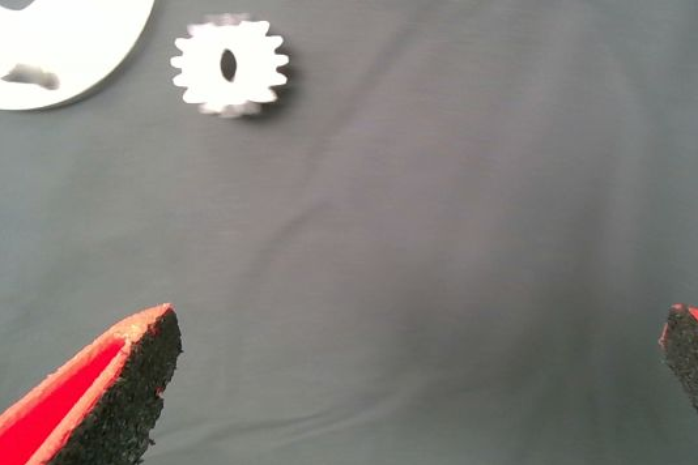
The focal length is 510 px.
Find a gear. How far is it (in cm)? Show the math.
Pixel: (228, 64)
Opposite edges: (230, 15), (230, 116)
Size in pixels = 116 - 15 = 101 px
True size ≈ 4.7 cm
Distance from the camera = focal length × true size / size in pixels = 510 × 4.7 / 101 = 23.7 cm
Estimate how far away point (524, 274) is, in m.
0.227
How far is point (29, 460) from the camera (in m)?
0.062
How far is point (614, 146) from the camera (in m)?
0.217
